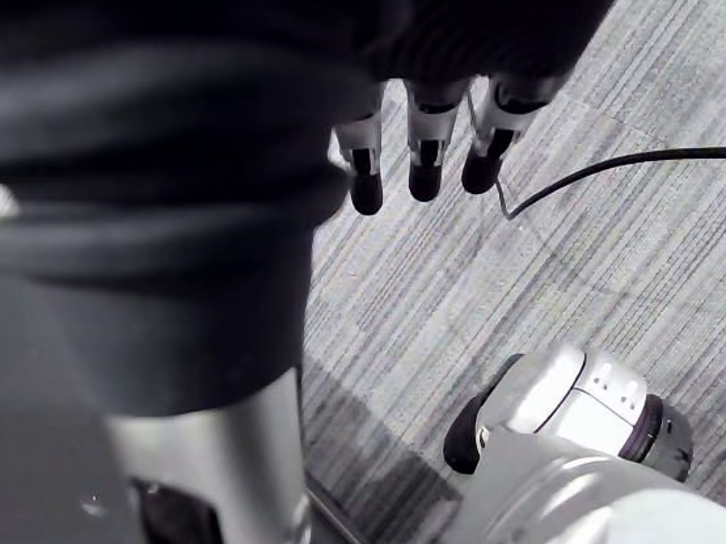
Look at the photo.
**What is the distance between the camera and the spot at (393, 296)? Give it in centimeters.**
64.6 cm

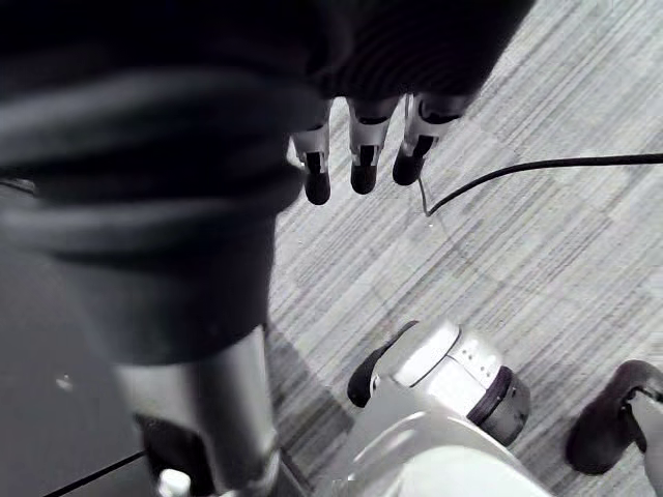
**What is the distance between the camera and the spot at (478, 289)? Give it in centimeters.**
57.0 cm

